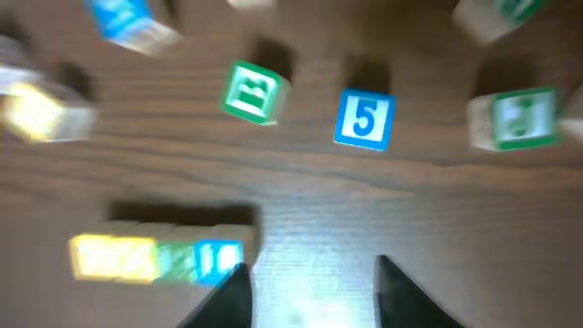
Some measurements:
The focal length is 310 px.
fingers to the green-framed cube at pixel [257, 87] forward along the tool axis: 4 inches
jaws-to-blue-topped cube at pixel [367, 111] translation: 1 inch right, then 1 inch up, then 4 inches forward
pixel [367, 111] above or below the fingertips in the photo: above
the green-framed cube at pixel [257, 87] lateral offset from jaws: 1 inch left
